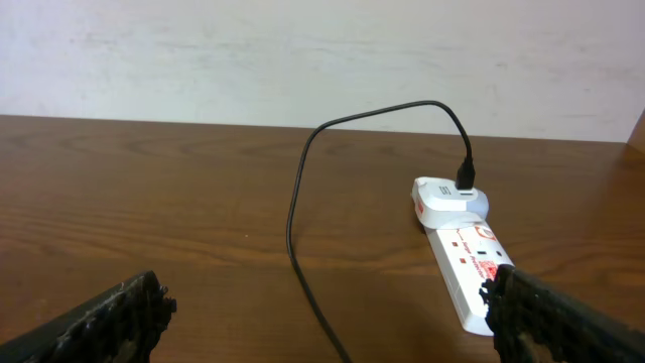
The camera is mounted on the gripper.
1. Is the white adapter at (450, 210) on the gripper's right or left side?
right
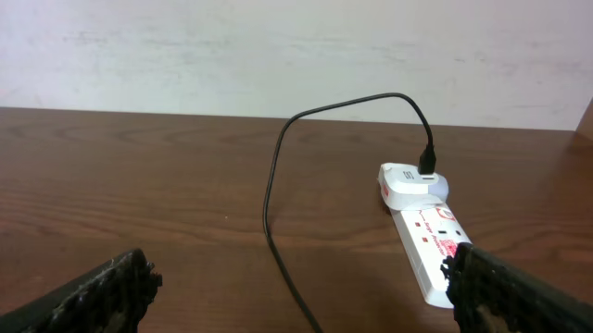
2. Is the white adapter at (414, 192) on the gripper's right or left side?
right
